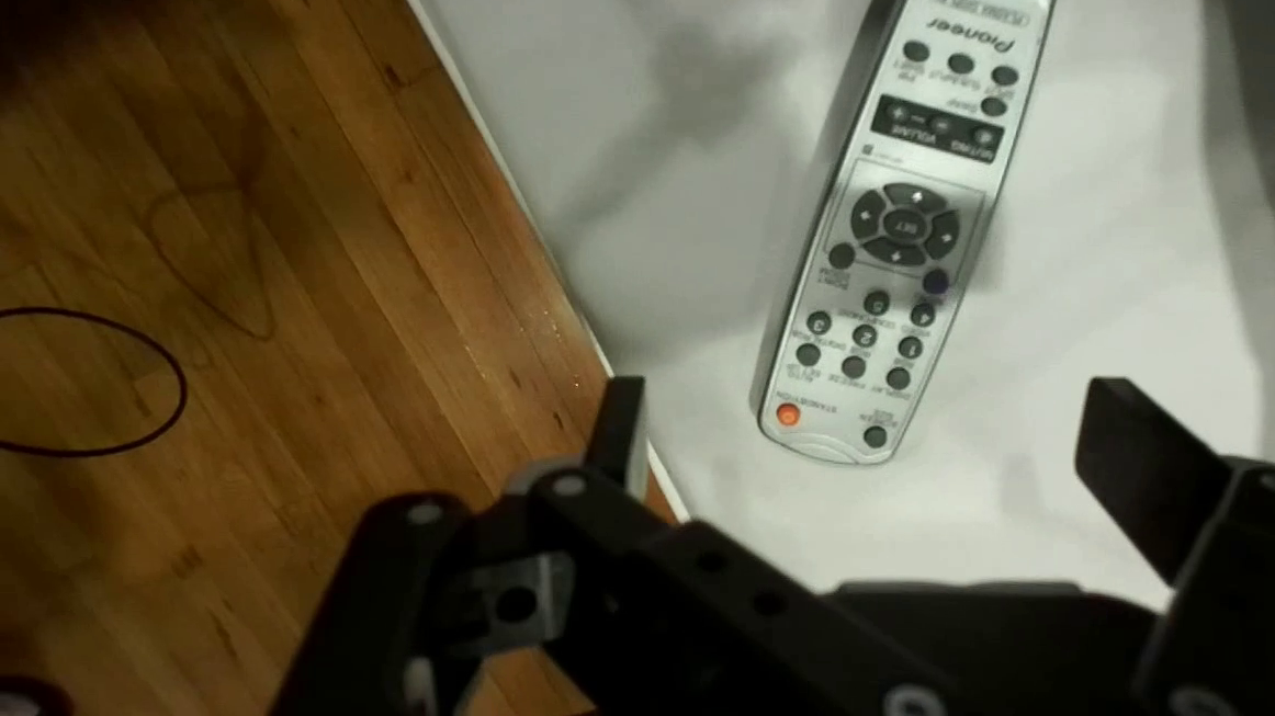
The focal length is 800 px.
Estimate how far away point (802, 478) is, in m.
0.282
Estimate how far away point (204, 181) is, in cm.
81.9
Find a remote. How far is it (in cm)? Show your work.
Pixel: (914, 166)
Opposite edges: (821, 155), (992, 209)
Apparent span = sqrt((992 - 821)^2 + (209 - 155)^2) = 179 px
Real span ≈ 5.4 cm
Distance from the camera = focal length * real span / apparent span = 800 * 5.4 / 179 = 24.1 cm
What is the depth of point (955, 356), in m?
0.261
